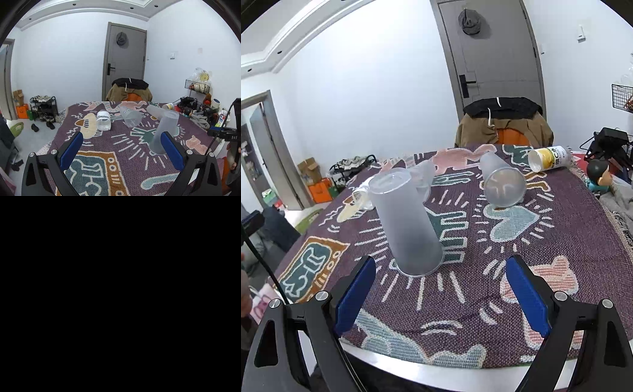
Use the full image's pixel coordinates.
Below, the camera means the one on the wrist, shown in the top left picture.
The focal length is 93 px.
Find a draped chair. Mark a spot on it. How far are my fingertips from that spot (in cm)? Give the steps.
Where the fingertips would meet: at (121, 129), depth ≈ 13.1 cm
Draped chair: at (129, 92), depth ≈ 126.8 cm
Forward = object depth − fingertip depth = 126.8 − 13.1 = 113.7 cm
Right of the fingertips ≈ 11.6 cm
Down from the fingertips ≈ -21.3 cm
Distance = √(forward² + right² + down²) = √(113.7² + 11.6² + (-21.3)²) = 116.3 cm
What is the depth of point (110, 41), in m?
1.507
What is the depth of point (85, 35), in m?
1.347
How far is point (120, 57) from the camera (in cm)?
169.6
